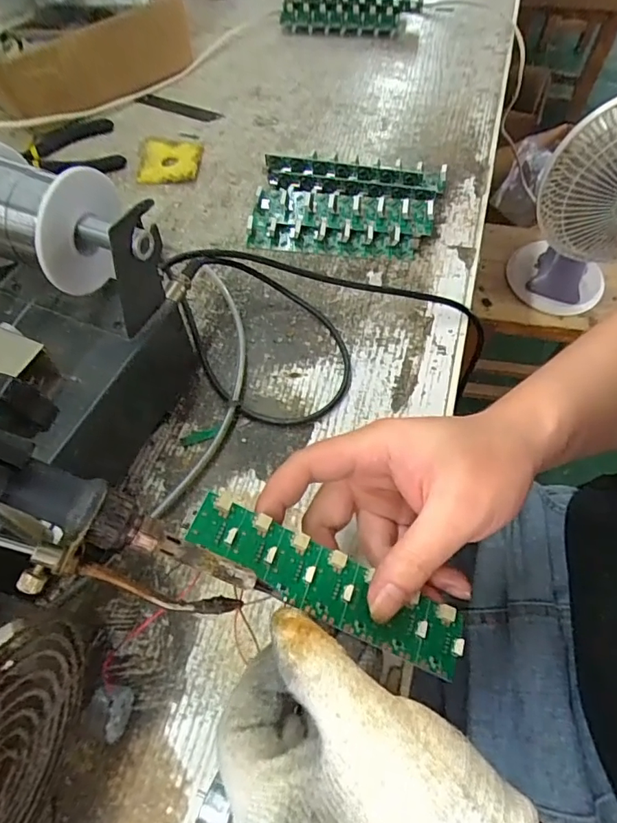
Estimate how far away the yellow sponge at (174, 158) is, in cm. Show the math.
Opposite edges: (139, 160), (201, 160)
Physical size ≈ 5.9 cm
Apparent size = 201 − 139 = 62 px
Focal length ≈ 500 px
Distance from the camera = focal length × physical size ÷ apparent size = 500 × 5.9 ÷ 62 = 47.6 cm
